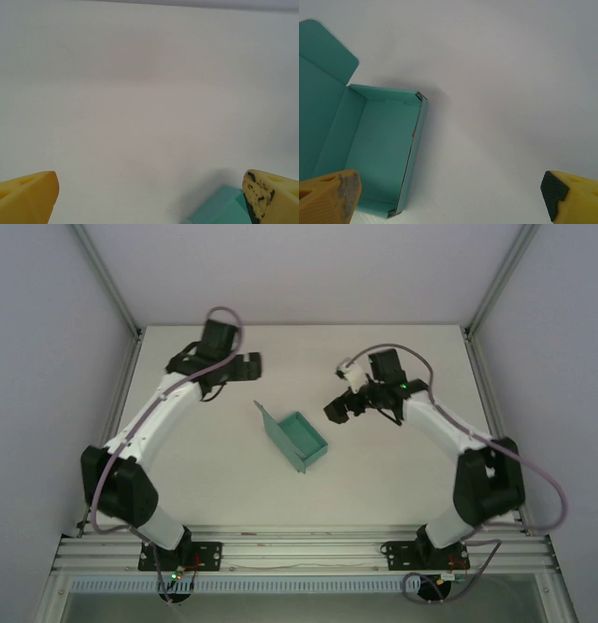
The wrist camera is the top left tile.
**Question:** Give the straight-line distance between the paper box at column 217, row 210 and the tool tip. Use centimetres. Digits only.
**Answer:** 26

